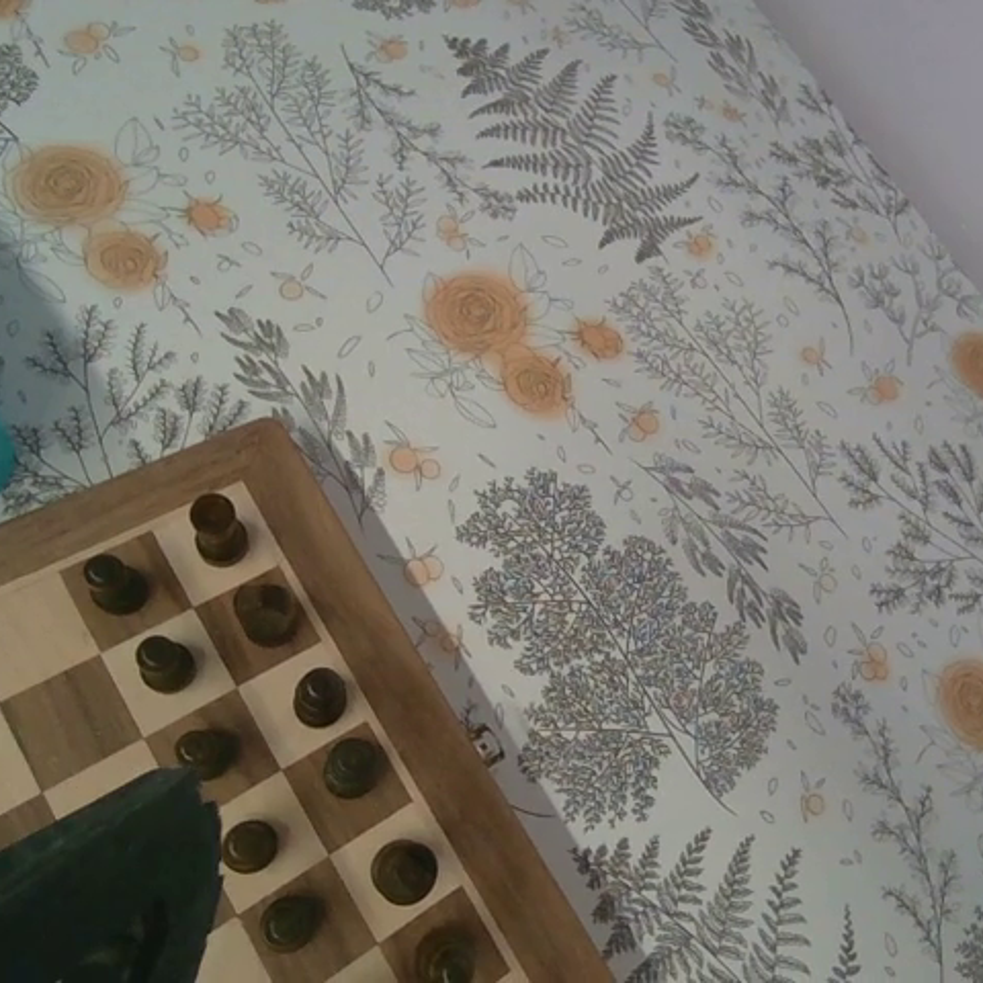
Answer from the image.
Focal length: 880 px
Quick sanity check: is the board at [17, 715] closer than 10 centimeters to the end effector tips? Nope
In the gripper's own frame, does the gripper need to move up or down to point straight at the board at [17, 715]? Down
